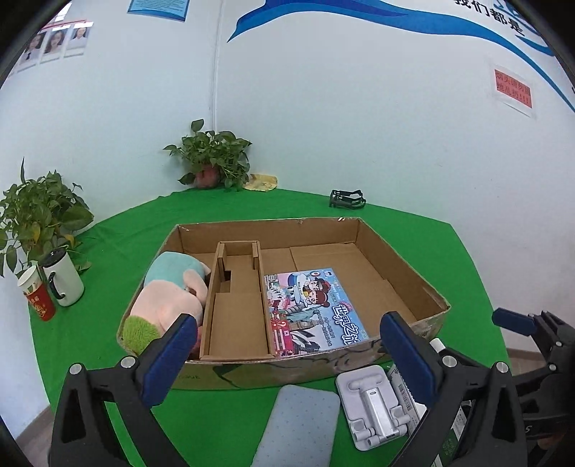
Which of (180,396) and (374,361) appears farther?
(374,361)

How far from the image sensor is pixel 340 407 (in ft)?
0.652

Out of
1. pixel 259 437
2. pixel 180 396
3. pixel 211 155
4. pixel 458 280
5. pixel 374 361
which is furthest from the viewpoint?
pixel 211 155

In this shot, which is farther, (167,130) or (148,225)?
(167,130)

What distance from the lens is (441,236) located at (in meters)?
0.645

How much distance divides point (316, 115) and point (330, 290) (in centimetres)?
87.1

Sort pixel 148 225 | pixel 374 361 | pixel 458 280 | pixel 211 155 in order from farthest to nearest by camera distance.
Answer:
1. pixel 211 155
2. pixel 148 225
3. pixel 458 280
4. pixel 374 361

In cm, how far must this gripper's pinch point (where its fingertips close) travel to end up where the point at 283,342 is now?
14.1

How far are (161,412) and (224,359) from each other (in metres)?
0.125

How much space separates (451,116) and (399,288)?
81.4cm

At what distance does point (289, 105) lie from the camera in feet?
2.959

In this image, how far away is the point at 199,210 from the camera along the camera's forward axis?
2.614 ft

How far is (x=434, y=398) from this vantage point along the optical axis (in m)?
0.048

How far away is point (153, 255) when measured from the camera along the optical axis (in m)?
0.488

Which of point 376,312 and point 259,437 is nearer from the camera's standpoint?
point 259,437

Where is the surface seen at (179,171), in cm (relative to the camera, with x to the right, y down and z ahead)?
(-59.3, -42.9, 105.8)

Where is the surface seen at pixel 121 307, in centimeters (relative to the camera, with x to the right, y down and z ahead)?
(-31.4, 10.9, 31.9)

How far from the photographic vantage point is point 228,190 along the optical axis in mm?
1064

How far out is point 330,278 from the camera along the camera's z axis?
1.173ft

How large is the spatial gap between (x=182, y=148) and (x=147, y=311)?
1.088 meters

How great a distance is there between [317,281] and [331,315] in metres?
0.078

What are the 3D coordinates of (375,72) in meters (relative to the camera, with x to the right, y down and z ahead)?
(0.375, -0.753, 0.657)

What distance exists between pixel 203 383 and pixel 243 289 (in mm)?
160

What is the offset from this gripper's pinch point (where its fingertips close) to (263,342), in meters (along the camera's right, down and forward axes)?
(-0.027, 0.071, 0.103)

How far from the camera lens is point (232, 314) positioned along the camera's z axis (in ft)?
0.892

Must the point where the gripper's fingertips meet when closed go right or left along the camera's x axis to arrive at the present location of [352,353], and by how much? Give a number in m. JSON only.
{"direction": "right", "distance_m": 0.070}

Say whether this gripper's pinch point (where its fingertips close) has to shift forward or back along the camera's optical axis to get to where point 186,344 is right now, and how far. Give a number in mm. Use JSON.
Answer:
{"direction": "back", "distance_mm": 39}
